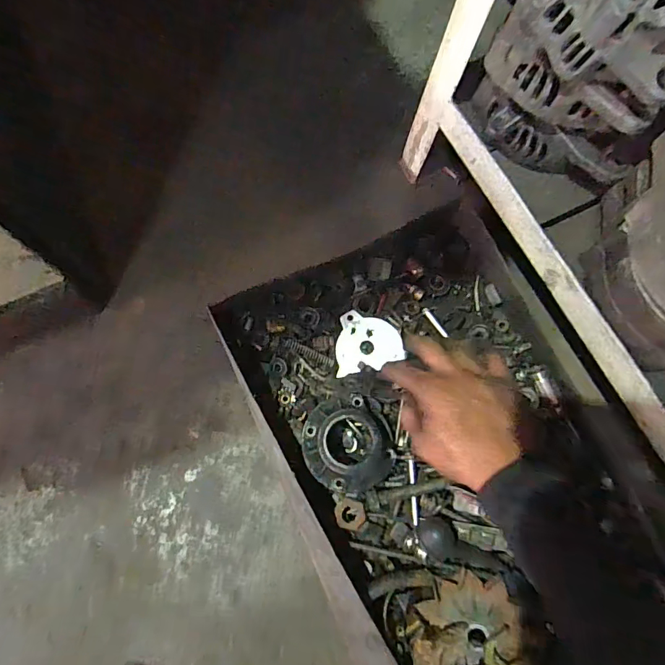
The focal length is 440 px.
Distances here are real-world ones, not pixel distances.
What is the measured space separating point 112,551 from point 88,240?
328mm

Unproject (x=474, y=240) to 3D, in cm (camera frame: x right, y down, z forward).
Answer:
(16.5, -10.9, 52.0)

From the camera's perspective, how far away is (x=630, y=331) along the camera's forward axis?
36.8 centimetres

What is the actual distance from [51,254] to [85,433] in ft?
0.63

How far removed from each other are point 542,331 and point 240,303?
0.35 metres

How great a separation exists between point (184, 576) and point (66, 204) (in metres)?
0.40

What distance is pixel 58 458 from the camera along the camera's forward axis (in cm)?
46.0

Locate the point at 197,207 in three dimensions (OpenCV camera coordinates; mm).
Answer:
(-177, -164, 561)

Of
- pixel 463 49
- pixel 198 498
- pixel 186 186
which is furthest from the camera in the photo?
pixel 186 186

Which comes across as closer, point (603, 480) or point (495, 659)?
point (495, 659)

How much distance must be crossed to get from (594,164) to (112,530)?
57.4 cm

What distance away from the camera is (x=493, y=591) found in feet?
1.33

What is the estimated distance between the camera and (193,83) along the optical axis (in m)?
0.54

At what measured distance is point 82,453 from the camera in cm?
46.2

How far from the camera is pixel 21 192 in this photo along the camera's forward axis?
0.41m

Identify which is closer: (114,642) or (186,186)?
(114,642)

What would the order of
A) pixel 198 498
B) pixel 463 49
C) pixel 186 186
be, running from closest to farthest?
1. pixel 463 49
2. pixel 198 498
3. pixel 186 186

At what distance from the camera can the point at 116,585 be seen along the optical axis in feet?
1.42

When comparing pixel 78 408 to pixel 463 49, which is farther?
pixel 78 408

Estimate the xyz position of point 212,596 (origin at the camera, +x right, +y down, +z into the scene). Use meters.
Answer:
(-0.116, 0.251, 0.433)

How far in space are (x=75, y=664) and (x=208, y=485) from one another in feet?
0.61

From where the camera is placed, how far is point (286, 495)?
46.1 cm

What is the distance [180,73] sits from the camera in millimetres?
531
